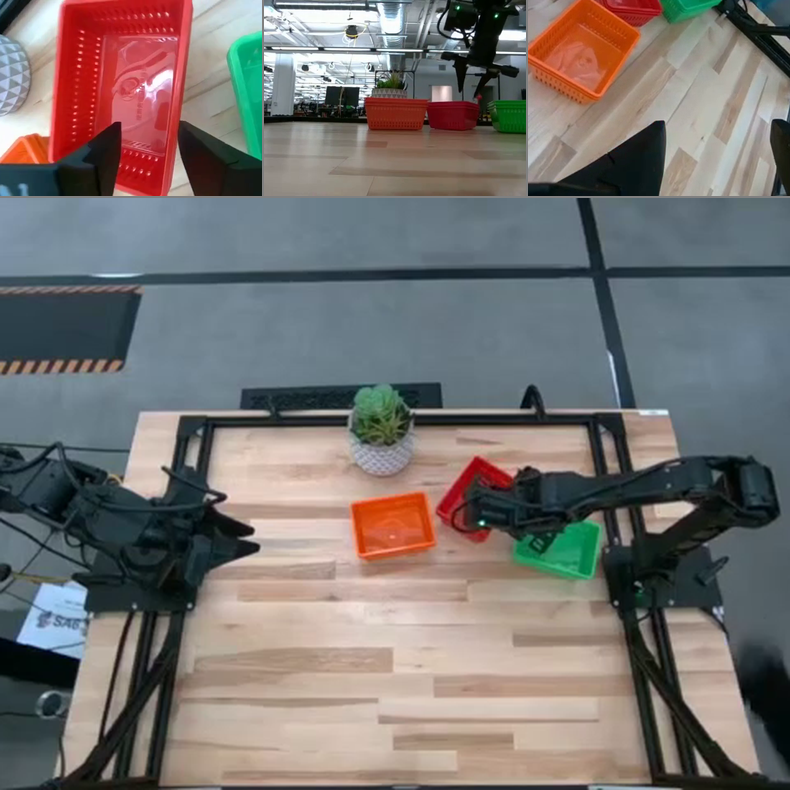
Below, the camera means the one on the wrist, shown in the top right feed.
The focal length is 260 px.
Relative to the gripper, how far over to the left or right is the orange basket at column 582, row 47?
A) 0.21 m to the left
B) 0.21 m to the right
A)
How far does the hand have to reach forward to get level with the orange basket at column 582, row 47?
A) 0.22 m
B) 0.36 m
B)
